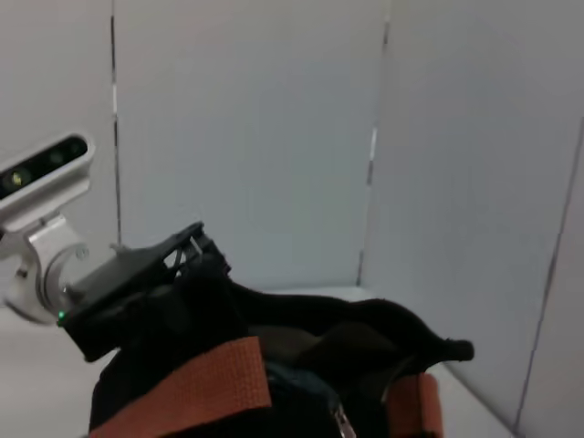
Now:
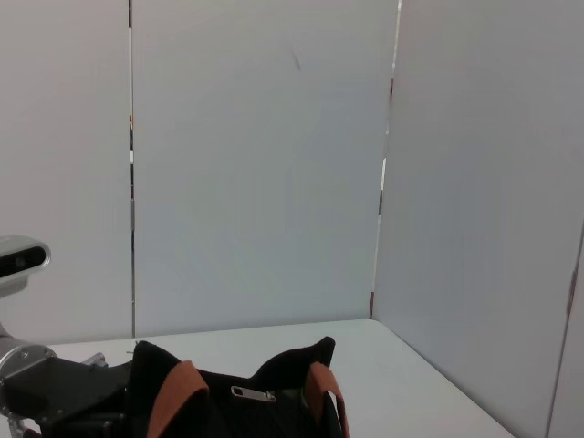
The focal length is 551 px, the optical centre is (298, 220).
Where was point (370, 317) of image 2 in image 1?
[359, 284]
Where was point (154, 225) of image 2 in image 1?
[141, 193]
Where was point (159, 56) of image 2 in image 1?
[142, 20]
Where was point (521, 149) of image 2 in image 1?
[508, 126]
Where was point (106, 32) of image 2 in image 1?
out of view
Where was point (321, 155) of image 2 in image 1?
[311, 123]
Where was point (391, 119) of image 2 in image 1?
[383, 86]
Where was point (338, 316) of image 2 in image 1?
[325, 283]
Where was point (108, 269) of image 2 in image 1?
[95, 236]
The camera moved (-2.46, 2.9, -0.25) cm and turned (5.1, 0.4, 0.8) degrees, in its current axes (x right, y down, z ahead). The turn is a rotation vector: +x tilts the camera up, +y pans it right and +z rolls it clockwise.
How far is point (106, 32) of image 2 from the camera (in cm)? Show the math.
Same point in image 1: out of view, so can't triangulate
Depth ≈ 73.6 cm
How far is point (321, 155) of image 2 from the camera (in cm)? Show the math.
Same point in image 1: (311, 123)
Lens distortion: small
Corrected for the turn = (311, 123) rotated by (-5.1, -0.4, -0.8) degrees = (306, 173)
Disparity in y = 173 - 155 = 18 px
Pixels from centre = 173 - 220 = -47 px
Depth = (focal length * move down - pixels from centre * move ahead) / disparity = (551 * 2.9 - (-47) * (-0.25)) / 18 = (1597.9 - 11.75) / 18 = 1586.15 / 18 = 88.1 cm
